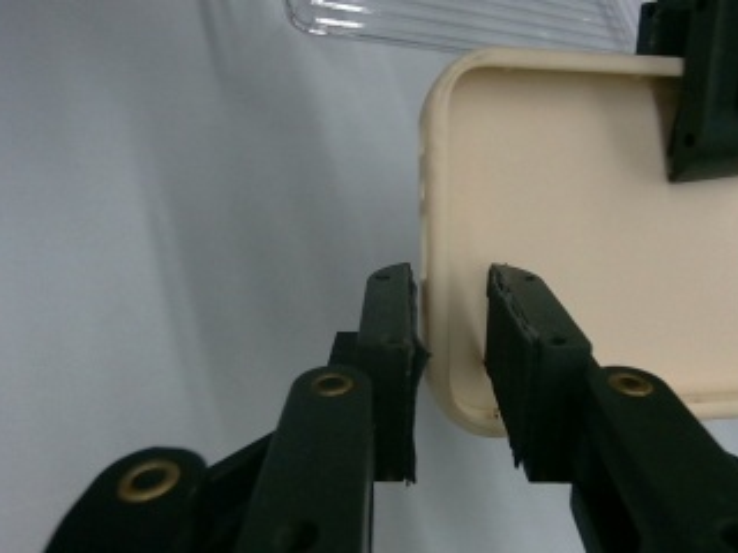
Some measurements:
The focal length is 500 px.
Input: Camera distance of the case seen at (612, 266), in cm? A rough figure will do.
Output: 11
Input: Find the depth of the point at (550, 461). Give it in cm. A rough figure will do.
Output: 7
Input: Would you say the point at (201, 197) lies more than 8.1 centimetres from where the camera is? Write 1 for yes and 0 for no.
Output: 1
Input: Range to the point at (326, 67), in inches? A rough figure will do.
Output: 8
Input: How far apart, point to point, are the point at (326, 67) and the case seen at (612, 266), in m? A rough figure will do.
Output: 0.15
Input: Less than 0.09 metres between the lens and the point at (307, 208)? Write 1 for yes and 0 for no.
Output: 0
